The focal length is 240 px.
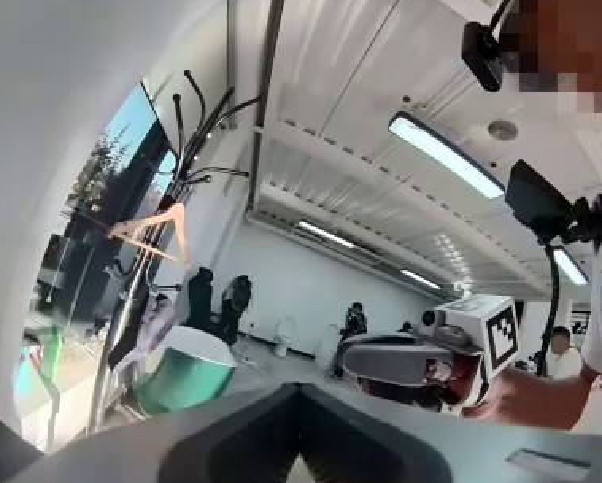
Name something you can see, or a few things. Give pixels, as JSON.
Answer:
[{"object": "hanger", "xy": [153, 231]}]

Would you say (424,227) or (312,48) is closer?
(312,48)

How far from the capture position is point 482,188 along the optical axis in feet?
5.69

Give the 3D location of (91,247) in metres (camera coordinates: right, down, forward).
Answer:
(-1.175, 0.002, 1.096)

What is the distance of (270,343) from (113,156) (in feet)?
13.12

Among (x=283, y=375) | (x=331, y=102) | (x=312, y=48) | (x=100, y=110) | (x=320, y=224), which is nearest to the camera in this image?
(x=100, y=110)

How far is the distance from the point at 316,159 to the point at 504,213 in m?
2.33

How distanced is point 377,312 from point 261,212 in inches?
120.63

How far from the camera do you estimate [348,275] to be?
465.7cm

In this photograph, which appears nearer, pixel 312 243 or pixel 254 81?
pixel 254 81

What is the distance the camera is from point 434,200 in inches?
109.09

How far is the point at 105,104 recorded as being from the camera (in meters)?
0.52

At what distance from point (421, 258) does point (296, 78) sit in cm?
384.6

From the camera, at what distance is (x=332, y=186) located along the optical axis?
334.8 centimetres

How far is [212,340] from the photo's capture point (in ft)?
6.43

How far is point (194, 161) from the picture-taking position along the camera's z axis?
71.1cm

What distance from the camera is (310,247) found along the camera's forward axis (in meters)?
4.65

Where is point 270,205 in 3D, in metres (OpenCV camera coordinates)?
(-0.551, -0.662, 4.385)
